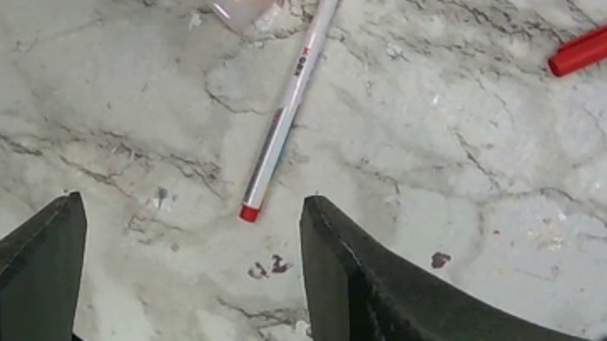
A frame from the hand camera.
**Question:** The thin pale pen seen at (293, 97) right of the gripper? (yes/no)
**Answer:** yes

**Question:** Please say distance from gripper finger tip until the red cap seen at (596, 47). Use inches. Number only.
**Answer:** 9.6

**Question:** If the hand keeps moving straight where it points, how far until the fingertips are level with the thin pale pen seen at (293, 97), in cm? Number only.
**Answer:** 13.9

